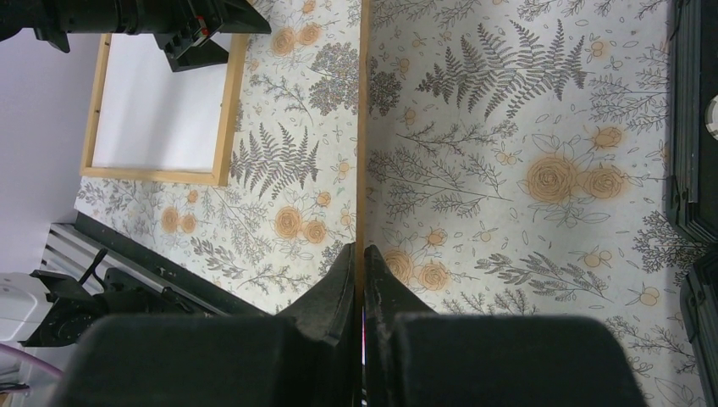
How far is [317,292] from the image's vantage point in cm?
9.4

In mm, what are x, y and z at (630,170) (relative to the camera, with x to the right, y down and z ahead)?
(225, -32, 304)

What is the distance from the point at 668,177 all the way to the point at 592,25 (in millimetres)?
151

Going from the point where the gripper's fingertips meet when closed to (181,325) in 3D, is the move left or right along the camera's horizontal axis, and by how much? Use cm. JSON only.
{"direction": "left", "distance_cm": 1.6}

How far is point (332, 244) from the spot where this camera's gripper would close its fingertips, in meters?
0.273

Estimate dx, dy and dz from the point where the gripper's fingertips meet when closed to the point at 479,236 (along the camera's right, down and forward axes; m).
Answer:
(0.113, 0.010, 0.202)

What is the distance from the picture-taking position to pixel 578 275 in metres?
0.313

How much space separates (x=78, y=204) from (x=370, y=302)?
2.495 ft

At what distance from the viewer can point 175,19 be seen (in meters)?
0.389

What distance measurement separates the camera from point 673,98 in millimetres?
286

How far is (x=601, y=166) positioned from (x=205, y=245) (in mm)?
473

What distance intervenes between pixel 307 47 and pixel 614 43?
32.9cm

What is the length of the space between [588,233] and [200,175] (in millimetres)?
472

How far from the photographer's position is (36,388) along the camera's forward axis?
61.2 centimetres

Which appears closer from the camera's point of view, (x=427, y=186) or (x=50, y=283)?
(x=427, y=186)

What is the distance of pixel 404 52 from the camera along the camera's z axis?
40.3 centimetres

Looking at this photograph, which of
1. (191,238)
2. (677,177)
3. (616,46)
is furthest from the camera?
(191,238)

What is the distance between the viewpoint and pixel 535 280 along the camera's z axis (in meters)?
0.327

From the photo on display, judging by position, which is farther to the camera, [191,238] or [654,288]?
[191,238]

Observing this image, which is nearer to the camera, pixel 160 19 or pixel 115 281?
pixel 160 19

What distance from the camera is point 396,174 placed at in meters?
0.393

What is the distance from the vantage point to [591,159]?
31.7cm

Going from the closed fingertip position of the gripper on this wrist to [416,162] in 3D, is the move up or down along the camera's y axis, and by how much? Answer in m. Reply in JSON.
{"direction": "up", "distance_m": 0.066}

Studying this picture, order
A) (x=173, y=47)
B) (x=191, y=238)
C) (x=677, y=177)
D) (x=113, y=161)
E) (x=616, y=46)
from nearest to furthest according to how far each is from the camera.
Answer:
(x=677, y=177)
(x=616, y=46)
(x=173, y=47)
(x=191, y=238)
(x=113, y=161)

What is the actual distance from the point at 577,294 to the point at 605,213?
0.241 feet

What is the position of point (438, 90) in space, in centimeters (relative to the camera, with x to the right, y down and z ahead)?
(7.9, -12.3, 38.3)

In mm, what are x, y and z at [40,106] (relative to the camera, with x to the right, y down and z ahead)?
(-550, -173, 618)
